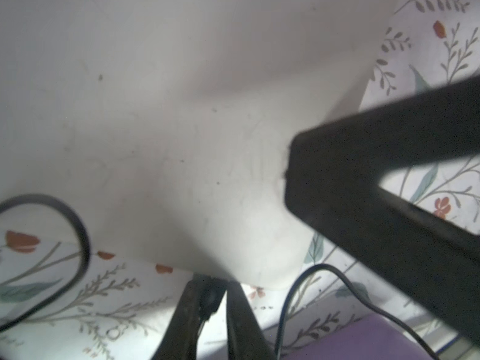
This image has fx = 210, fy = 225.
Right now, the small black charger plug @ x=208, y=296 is 1.0 cm from the gripper tips.
